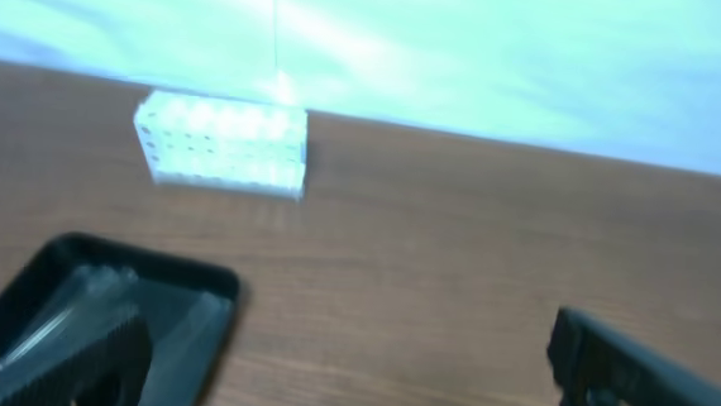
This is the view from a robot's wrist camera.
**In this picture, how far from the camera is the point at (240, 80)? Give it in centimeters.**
60.4 centimeters

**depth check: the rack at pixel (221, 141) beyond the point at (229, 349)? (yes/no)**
yes

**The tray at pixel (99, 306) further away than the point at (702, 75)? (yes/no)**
no

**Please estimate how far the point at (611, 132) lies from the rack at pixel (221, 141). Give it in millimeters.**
532 millimeters

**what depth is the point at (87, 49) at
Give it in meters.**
0.595 meters

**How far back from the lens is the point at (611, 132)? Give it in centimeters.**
59.6 centimeters

